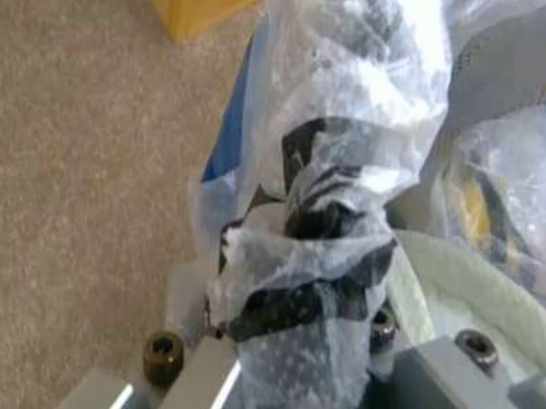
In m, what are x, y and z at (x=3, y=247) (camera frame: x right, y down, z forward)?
(-0.242, 0.029, 0.392)

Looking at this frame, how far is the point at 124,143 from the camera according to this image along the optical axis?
46.2 cm

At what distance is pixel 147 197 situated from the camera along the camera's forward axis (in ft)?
1.47

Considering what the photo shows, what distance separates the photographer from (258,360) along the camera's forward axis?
96mm

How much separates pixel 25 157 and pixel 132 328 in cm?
16.7

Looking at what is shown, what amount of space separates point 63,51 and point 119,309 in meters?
0.23

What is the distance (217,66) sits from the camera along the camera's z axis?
52.6 cm

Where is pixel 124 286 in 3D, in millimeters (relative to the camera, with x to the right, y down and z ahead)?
(-137, 57, 411)

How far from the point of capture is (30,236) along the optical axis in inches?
15.84

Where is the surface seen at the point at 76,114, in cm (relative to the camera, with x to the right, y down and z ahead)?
(-20.3, -7.0, 46.0)

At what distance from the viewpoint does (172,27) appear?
1.696 ft

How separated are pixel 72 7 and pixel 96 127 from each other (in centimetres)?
12.6

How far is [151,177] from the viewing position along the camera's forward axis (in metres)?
0.46

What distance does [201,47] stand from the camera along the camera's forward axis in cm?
53.0

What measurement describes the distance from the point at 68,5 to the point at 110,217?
0.21m

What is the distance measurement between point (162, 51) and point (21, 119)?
161 millimetres

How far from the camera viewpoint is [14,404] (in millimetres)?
351

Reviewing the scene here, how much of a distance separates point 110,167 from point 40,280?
0.350 feet
